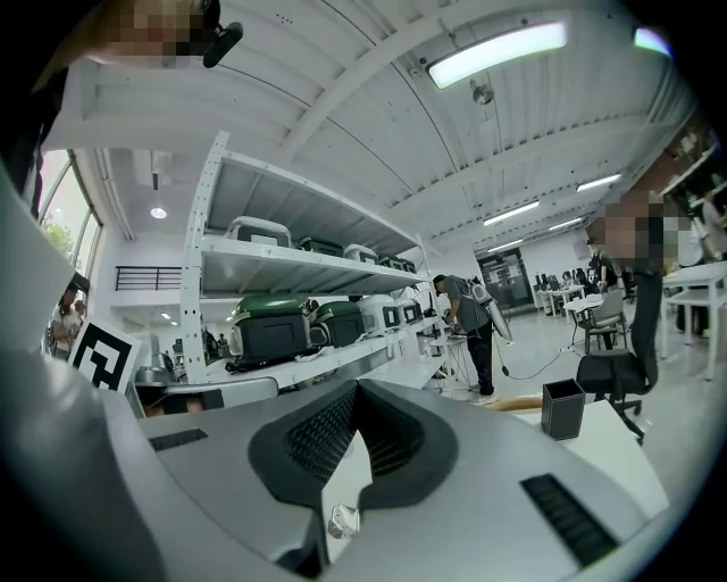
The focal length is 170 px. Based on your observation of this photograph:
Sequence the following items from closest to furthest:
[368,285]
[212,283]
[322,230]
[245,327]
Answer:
[245,327] → [212,283] → [322,230] → [368,285]

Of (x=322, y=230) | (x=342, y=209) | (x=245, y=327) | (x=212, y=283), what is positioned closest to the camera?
(x=245, y=327)

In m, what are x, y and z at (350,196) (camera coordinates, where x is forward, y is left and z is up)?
(2.038, 0.136, 1.277)

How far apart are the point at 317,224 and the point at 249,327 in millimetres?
844

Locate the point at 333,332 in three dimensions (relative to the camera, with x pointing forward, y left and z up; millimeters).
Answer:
(828, 136, -186)

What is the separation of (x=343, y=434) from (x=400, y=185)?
273.1cm

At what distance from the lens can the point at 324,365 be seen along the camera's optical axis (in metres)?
0.583

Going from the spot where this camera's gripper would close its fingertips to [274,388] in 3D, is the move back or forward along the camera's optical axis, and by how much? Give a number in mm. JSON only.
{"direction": "forward", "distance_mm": 41}

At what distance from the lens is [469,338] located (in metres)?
1.566

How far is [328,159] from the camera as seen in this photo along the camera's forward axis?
1.577 metres

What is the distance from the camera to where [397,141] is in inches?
57.26

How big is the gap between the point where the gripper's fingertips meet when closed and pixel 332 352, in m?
0.623

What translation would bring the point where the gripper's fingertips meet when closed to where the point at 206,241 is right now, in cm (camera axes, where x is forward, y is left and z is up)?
(27.6, 43.7, 20.6)

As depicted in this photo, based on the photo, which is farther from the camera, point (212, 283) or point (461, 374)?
point (461, 374)

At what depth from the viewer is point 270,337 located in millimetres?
578

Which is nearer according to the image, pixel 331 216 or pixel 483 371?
pixel 331 216

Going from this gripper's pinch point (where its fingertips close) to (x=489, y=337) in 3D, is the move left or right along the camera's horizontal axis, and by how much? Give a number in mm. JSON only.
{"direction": "right", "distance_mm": 1292}

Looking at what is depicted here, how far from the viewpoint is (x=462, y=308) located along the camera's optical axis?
1.566 meters

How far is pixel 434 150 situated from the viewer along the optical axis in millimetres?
1589

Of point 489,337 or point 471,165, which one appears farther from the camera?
point 471,165

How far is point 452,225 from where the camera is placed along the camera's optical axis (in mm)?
3559

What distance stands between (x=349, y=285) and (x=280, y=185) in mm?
809

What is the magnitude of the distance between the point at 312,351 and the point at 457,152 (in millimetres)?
2614

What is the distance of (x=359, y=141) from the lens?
1.413 m

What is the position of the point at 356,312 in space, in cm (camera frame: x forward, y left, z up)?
(98.2, 2.8, -9.9)

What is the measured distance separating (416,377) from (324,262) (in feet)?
3.572

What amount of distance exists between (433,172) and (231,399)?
2779mm
